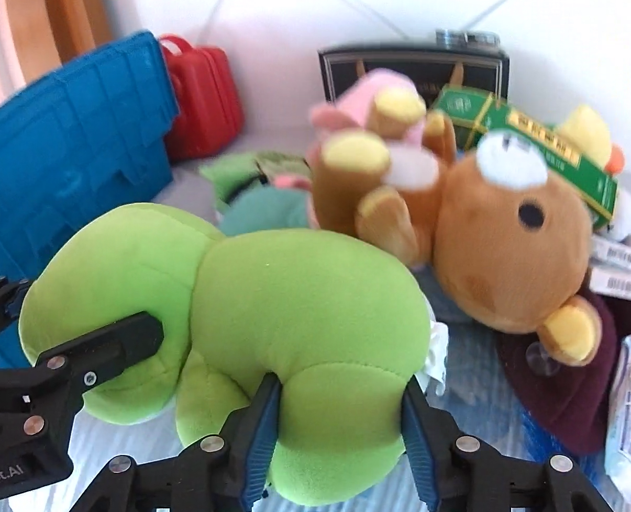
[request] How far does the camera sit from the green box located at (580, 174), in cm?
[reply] 21 cm
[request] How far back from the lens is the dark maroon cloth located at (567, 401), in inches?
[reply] 5 in
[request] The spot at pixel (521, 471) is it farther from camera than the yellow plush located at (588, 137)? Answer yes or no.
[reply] no
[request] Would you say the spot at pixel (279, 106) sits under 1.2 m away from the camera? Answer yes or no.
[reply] yes
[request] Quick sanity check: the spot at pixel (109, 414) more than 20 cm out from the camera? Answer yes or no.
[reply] no
